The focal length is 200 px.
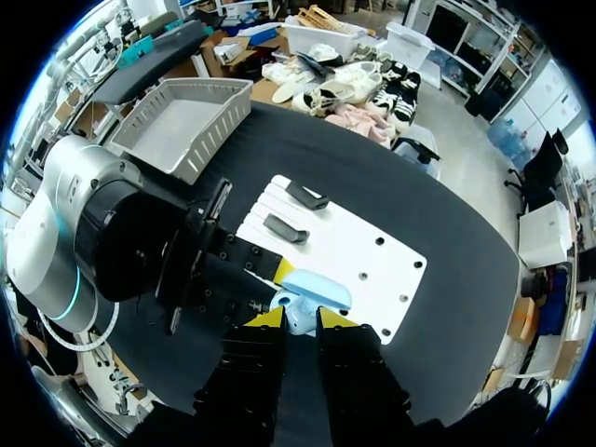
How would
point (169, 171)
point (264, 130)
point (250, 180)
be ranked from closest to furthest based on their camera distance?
1. point (169, 171)
2. point (250, 180)
3. point (264, 130)

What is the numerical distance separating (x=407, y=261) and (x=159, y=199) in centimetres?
32.6

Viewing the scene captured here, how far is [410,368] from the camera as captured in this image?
0.818 ft

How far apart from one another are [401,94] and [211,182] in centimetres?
82.0

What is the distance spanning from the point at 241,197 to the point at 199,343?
0.26 metres

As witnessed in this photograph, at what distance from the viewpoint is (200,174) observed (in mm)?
332

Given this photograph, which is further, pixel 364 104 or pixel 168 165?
pixel 364 104

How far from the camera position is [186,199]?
0.32 meters

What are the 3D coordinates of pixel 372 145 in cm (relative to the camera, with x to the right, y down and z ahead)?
(14.2, -17.7, 34.8)

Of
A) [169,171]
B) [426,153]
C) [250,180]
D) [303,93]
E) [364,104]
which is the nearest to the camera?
[169,171]

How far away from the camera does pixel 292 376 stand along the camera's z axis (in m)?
0.25

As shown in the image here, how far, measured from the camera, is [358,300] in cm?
27.3

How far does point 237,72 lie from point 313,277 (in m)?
1.78

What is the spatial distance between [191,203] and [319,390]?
15.56 inches

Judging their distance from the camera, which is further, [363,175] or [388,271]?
[363,175]

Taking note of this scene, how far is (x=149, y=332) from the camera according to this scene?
0.26 meters

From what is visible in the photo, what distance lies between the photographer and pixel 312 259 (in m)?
0.29

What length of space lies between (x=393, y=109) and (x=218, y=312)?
2.834ft

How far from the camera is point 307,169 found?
332 mm

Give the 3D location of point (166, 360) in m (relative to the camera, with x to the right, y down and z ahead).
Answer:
(-0.258, 0.242, 0.247)

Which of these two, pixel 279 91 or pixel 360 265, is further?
pixel 279 91

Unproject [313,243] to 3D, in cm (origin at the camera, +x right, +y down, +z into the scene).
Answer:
(1.7, 1.5, 29.3)

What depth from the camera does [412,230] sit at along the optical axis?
306mm
